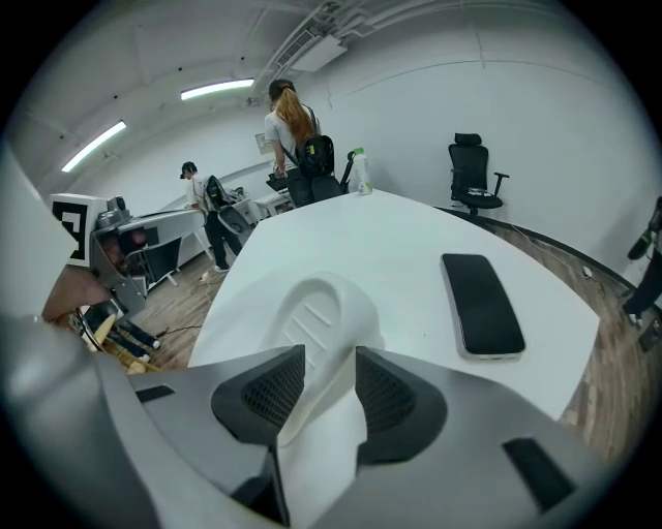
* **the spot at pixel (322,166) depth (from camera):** 92.1 centimetres
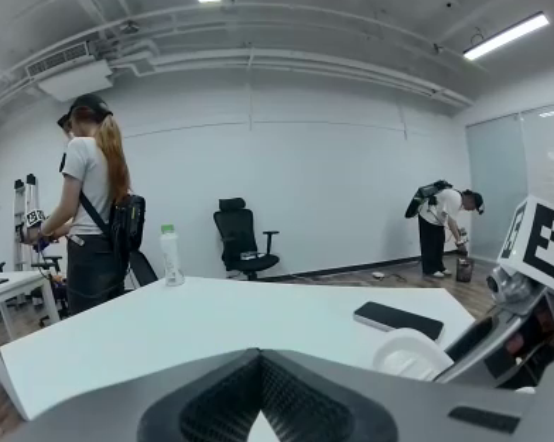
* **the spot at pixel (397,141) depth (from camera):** 315.2 centimetres
